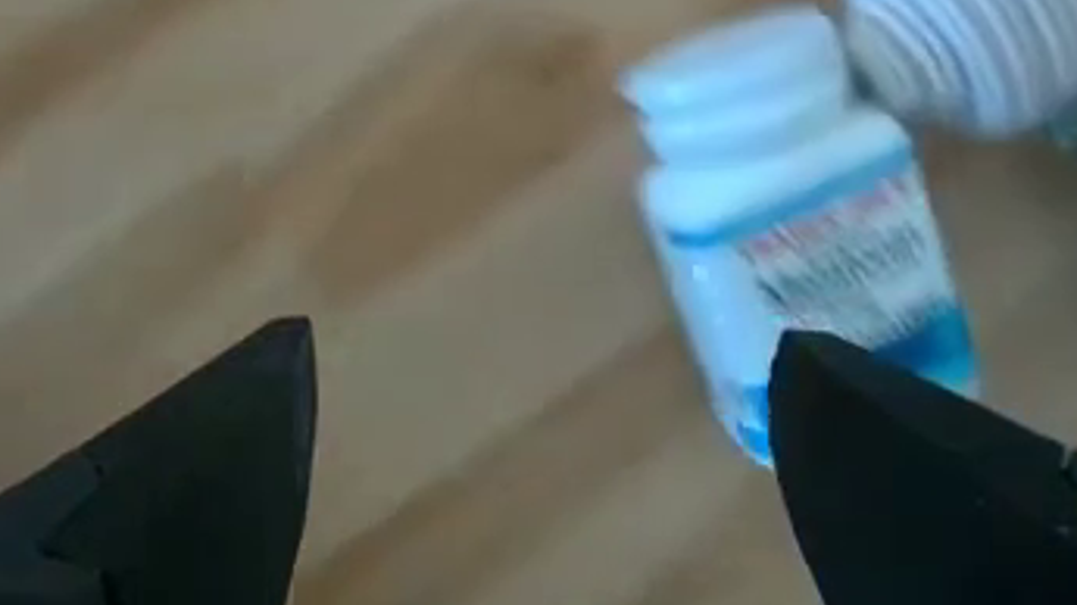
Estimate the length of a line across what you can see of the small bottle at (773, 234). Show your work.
Actual span ≈ 5.2 cm
Endpoints: (667, 271), (921, 185)
Span in pixels = √((921 - 667)² + (271 - 185)²) = 268 px
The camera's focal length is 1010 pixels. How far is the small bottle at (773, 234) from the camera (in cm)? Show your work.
Depth = focal length · actual span / span in pixels = 1010 · 5.2 / 268 = 19.6 cm
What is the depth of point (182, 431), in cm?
7.8
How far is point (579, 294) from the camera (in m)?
0.235
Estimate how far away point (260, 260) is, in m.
0.226
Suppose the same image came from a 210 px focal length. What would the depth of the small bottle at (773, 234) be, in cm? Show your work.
Depth = focal length · actual span / span in pixels = 210 · 5.2 / 268 = 4.1 cm
